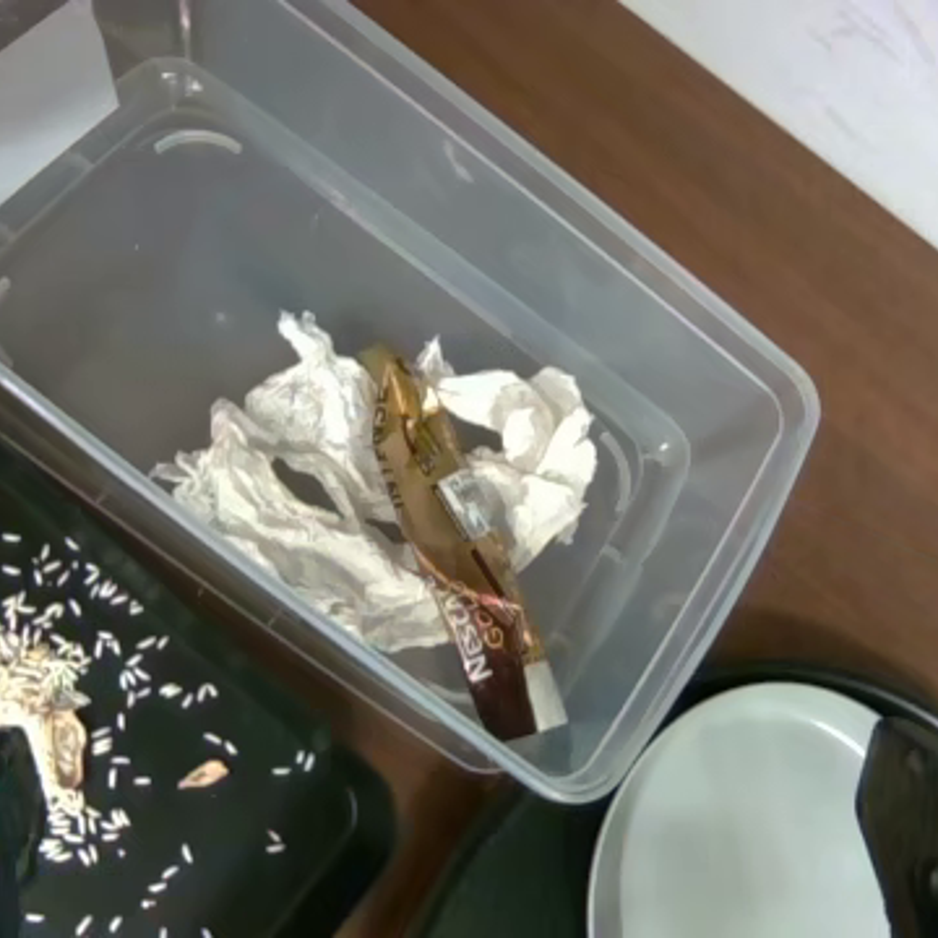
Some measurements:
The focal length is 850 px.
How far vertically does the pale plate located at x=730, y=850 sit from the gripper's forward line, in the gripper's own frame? down 9.4 inches
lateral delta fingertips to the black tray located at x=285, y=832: left 2.6 inches
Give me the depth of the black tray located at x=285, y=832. roughly 12.9 inches
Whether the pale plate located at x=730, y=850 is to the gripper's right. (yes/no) yes
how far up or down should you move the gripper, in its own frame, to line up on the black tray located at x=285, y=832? down 7.8 inches
